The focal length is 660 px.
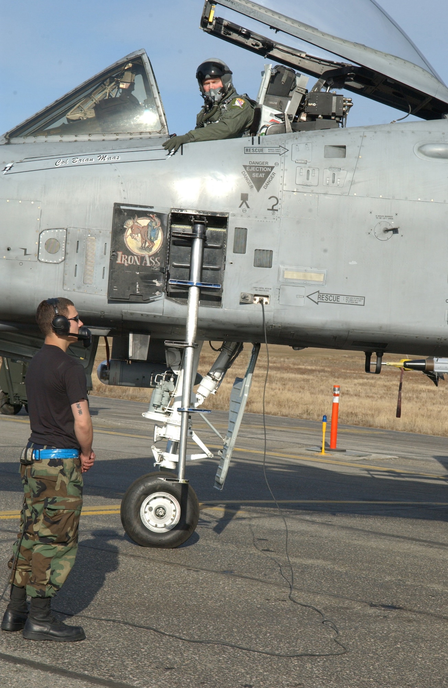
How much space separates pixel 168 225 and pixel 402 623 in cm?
412

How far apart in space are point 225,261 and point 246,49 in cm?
249

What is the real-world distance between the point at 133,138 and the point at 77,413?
12.0 feet

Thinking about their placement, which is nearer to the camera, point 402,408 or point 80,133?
point 80,133

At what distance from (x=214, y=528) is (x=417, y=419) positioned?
23.0 meters

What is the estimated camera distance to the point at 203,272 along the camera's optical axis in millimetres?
6629

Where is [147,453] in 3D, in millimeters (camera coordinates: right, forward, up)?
(-1633, 14078, -2350)

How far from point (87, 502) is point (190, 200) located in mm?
4493

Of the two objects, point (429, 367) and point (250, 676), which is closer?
point (250, 676)

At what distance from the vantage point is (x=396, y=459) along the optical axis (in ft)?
55.6

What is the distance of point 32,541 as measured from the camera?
4.27m

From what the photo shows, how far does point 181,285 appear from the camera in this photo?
6.64 meters

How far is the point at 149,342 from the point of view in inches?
295

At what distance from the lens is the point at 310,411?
1187 inches

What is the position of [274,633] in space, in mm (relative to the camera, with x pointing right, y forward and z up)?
(355, 4590, -2016)

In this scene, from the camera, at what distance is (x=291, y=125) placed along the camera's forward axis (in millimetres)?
7047

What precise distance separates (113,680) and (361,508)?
696 centimetres

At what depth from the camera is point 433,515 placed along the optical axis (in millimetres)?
9883

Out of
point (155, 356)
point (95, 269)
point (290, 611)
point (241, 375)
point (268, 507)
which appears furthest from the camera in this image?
point (241, 375)

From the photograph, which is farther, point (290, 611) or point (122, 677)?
point (290, 611)

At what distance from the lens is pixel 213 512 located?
28.9ft

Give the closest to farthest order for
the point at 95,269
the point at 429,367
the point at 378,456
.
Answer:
1. the point at 95,269
2. the point at 429,367
3. the point at 378,456

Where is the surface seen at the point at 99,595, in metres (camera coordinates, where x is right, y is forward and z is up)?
(-0.97, 5.13, -1.96)
